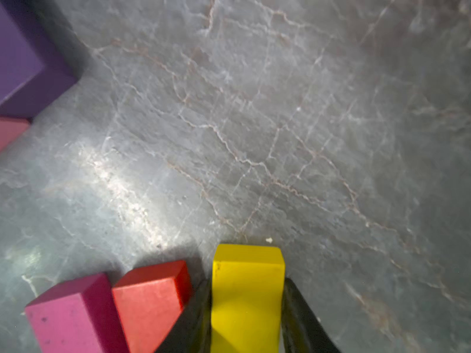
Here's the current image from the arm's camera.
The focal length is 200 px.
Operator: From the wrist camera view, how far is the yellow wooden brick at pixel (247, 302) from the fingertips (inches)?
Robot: 0.5 inches
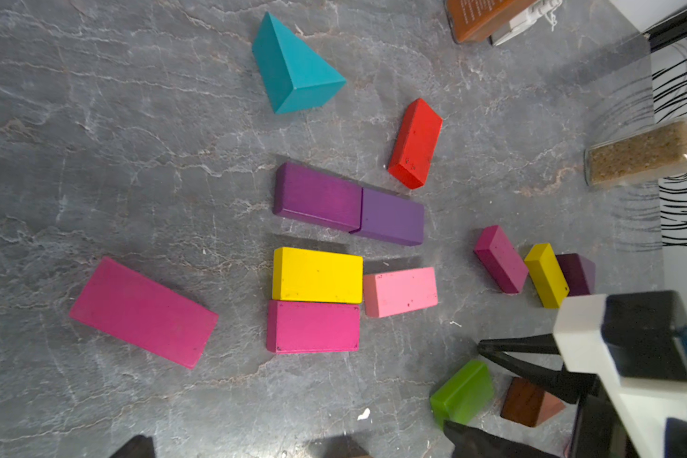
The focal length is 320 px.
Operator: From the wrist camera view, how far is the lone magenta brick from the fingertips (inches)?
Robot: 3.9 inches
